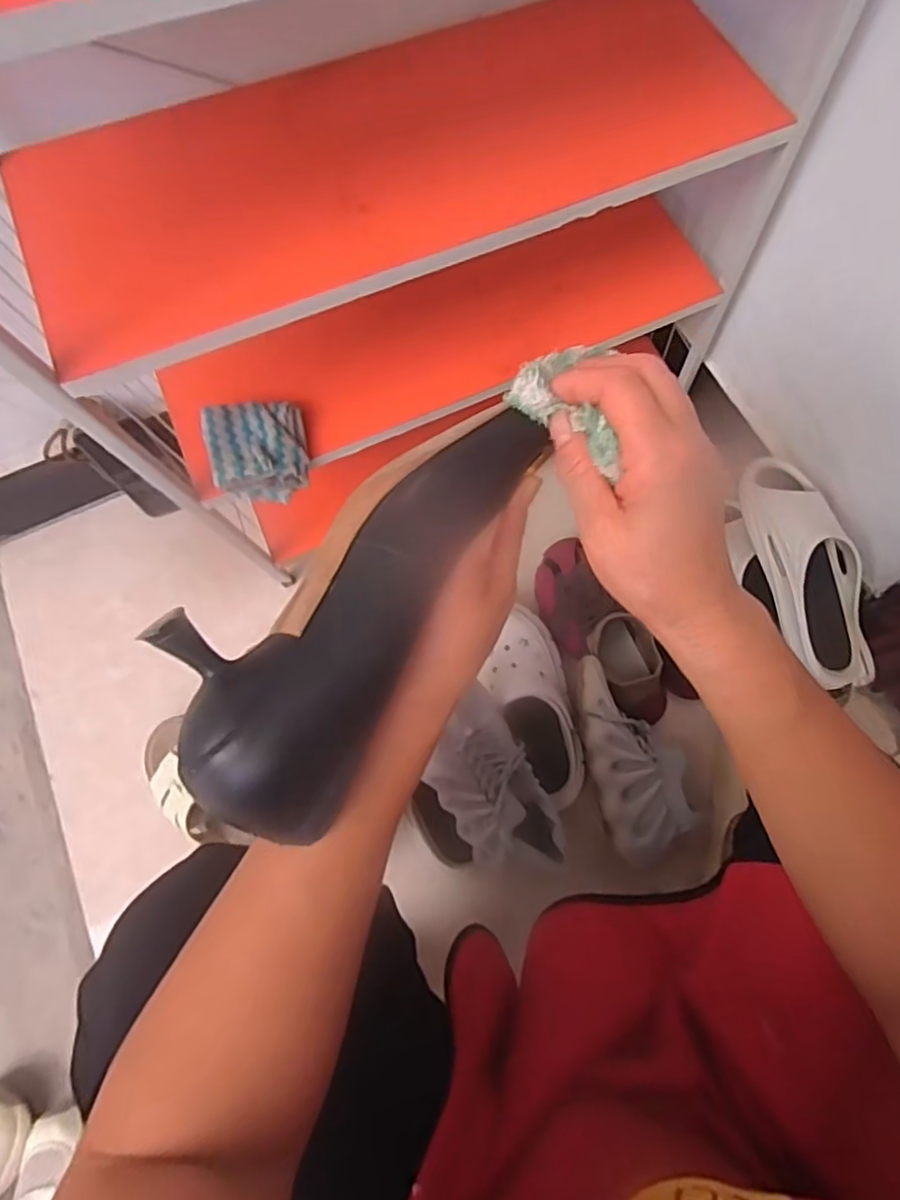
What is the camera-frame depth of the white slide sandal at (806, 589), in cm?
70.2
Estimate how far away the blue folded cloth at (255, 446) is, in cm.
60.7
